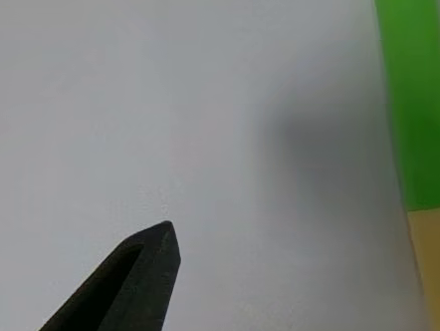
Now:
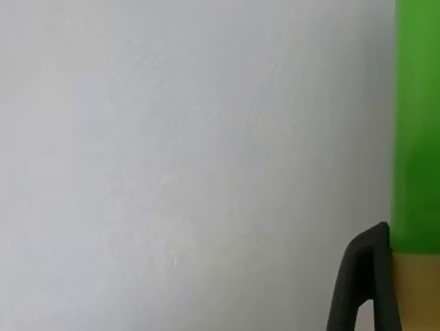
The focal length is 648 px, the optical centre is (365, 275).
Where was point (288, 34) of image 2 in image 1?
[231, 127]
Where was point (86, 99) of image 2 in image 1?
[56, 197]
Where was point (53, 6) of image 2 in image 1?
[25, 119]
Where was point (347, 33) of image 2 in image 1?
[285, 122]
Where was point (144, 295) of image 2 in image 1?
out of view
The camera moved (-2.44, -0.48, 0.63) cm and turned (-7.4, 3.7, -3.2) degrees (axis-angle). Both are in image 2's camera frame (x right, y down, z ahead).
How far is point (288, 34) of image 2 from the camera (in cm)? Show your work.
Same point in image 1: (231, 127)
Lens distortion: small
With the camera's turn undone = (231, 127) rotated by (7.4, -3.7, 3.2) degrees = (192, 24)
Disparity in x = 192 - 288 = -96 px
Pixels from centre = 192 - 365 = -173 px
Depth = (focal length · move right - pixels from centre · move ahead) / disparity = (648 · (-2.44) - (-173) · 0.63) / (-96) = (-1581.12 - (-108.99)) / (-96) = -1472.13 / (-96) = 15.3 cm
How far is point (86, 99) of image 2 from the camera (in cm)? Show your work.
Same point in image 1: (56, 197)
Lens distortion: small
With the camera's turn undone = (56, 197) rotated by (7.4, -3.7, 3.2) degrees = (1, 86)
Disparity in x = 1 - 86 = -85 px
Pixels from centre = 1 - 365 = -364 px
Depth = (focal length · move right - pixels from centre · move ahead) / disparity = (648 · (-2.44) - (-364) · 0.63) / (-85) = (-1581.12 - (-229.32)) / (-85) = -1351.8 / (-85) = 15.9 cm
